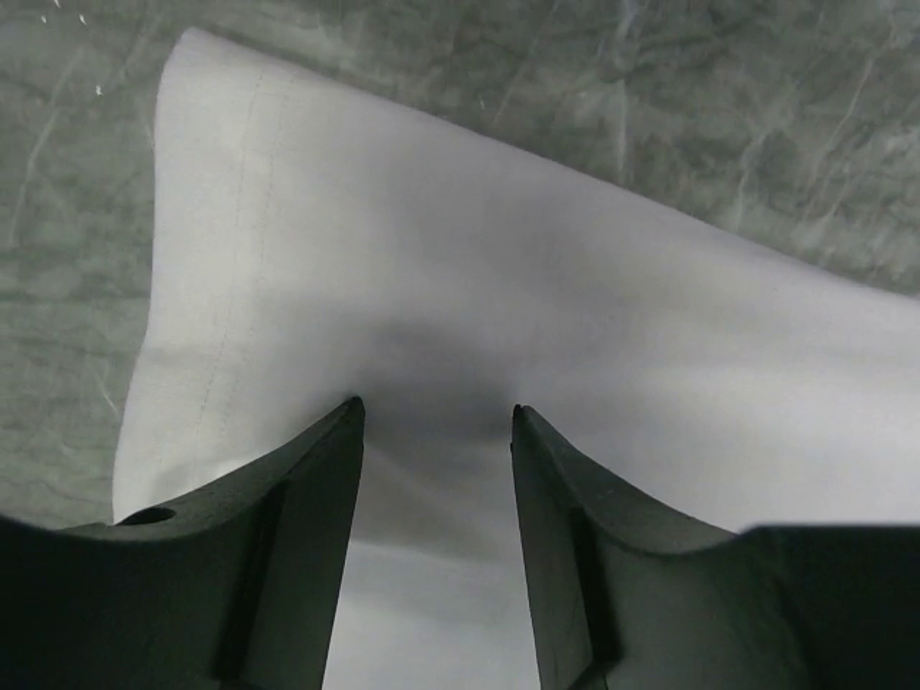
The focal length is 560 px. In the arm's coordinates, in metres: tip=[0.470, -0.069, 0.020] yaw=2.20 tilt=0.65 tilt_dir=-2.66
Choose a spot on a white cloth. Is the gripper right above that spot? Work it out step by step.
White cloth: pixel (371, 250)
Going straight down, the gripper lands at: (434, 410)
Offset right in the image: about -0.016 m
Offset up in the image: about 0.043 m
Image right, in the arm's axes = (cos(yaw), sin(yaw)) = (cos(2.20), sin(2.20)) = (-0.589, 0.808)
Image up, in the arm's axes = (-sin(yaw), cos(yaw)) = (-0.808, -0.589)
Move = offset right * image right + offset up * image up = -0.016 * (-0.589, 0.808) + 0.043 * (-0.808, -0.589) = (-0.025, -0.038) m
Goal = tip + move = (0.470, -0.069) + (-0.025, -0.038) = (0.445, -0.107) m
Distance to move = sqrt((-0.025)^2 + (-0.038)^2) = 0.045 m
Lined up (within 0.02 m)? 0.045 >= 0.02, so no
